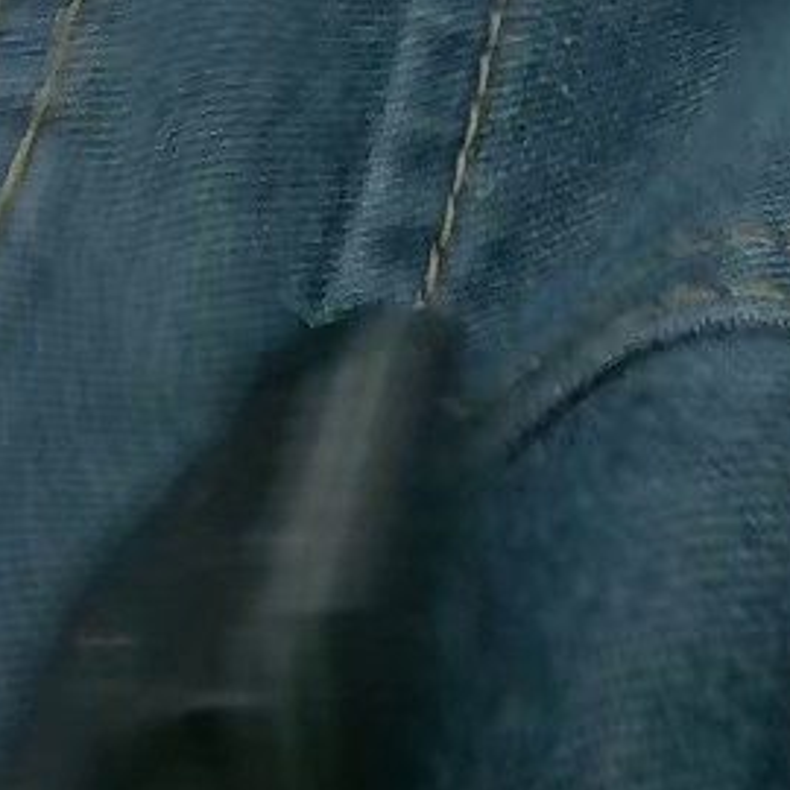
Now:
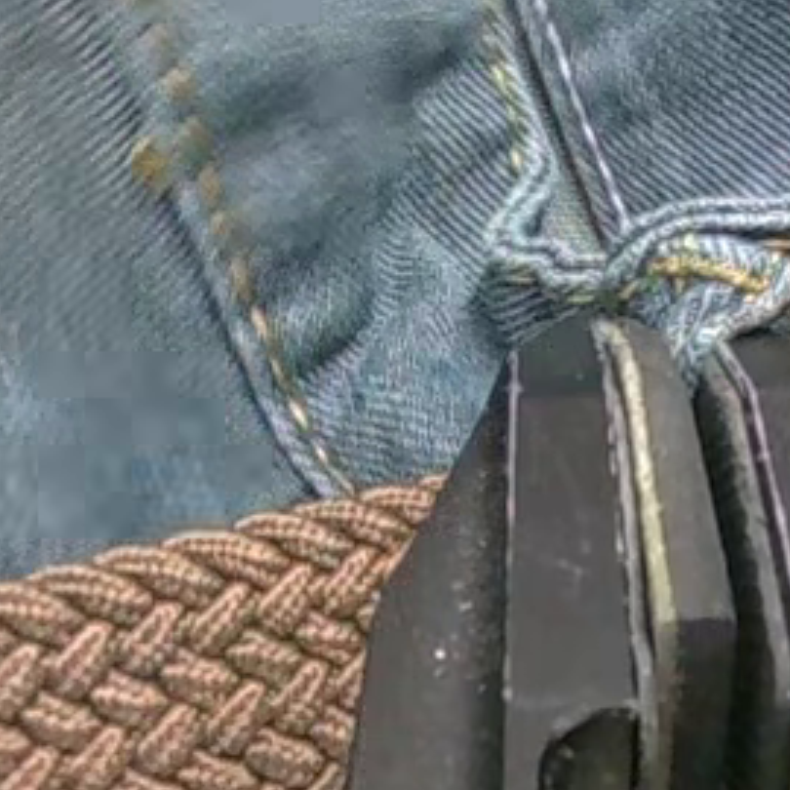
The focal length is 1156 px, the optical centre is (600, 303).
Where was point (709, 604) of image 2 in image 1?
moved
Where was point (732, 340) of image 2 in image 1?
moved
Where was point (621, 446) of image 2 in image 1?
moved
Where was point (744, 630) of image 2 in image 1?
on the gripper
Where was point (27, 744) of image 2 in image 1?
out of view
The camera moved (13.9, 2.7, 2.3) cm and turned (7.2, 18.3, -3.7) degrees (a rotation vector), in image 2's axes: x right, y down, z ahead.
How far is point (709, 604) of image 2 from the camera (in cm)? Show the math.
In image 1: it moved, so can't triangulate
Depth ≈ 6.5 cm
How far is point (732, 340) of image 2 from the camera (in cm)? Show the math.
In image 1: it moved, so can't triangulate
Depth ≈ 8.4 cm
